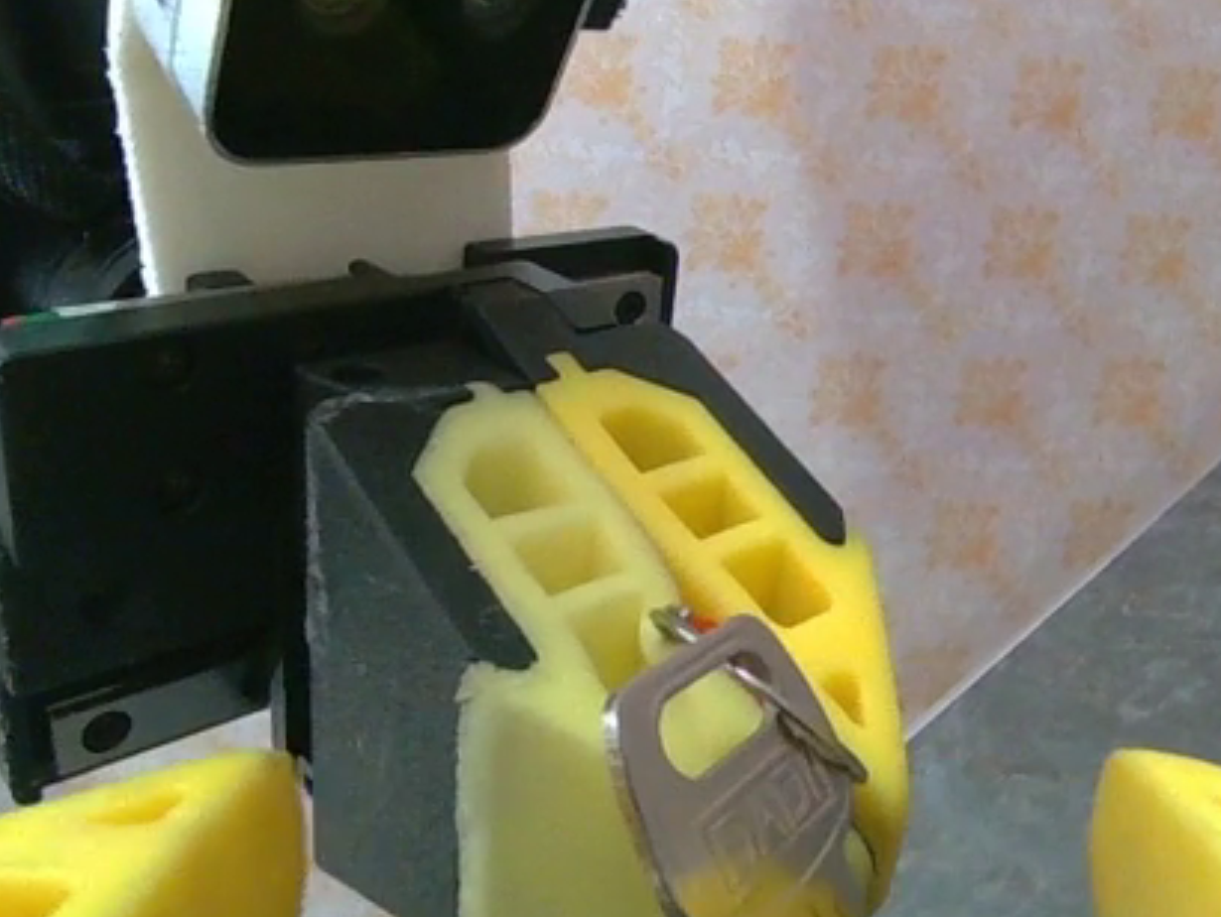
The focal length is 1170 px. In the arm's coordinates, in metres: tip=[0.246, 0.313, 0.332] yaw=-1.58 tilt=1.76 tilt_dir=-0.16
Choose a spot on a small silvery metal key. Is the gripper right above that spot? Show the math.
Small silvery metal key: at (746, 838)
Spot straight below the gripper: (742, 857)
Offset right in the image ≈ 0.000 m
Offset up in the image ≈ 0.005 m
Image right, in the arm's axes = (cos(yaw), sin(yaw)) = (cos(-1.58), sin(-1.58)) = (-0.009, -1.000)
Image up, in the arm's axes = (-sin(yaw), cos(yaw)) = (1.000, -0.009)
Move = offset right × image right + offset up × image up = 0.000 × (-0.009, -1.000) + 0.005 × (1.000, -0.009) = (0.005, 0.000) m
Target = tip + move = (0.246, 0.313) + (0.005, 0.000) = (0.251, 0.313) m
Length of the move = √(0.005² + 0.000²) = 0.005 m
Lined up (within 0.02 m)? 0.005 < 0.02, so yes
